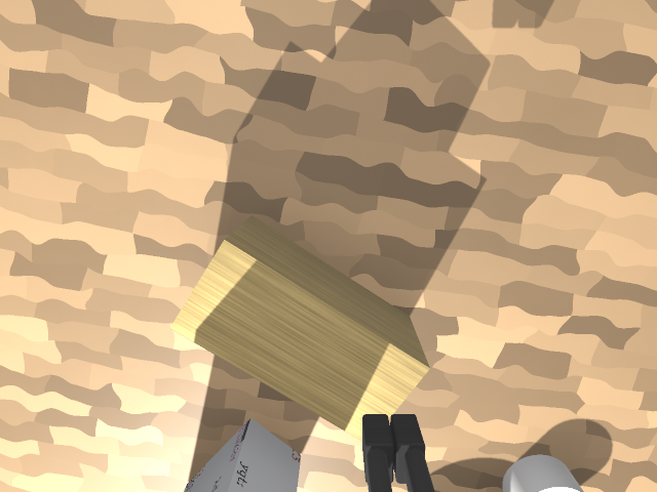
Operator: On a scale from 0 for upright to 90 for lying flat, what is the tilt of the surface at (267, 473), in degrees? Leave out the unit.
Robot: 0
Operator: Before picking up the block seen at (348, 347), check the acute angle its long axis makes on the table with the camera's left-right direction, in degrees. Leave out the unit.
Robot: 33
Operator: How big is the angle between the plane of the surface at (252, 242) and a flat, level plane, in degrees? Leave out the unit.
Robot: 90
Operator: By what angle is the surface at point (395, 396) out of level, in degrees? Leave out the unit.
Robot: 0
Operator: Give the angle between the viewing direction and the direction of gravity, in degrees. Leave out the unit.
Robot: 14
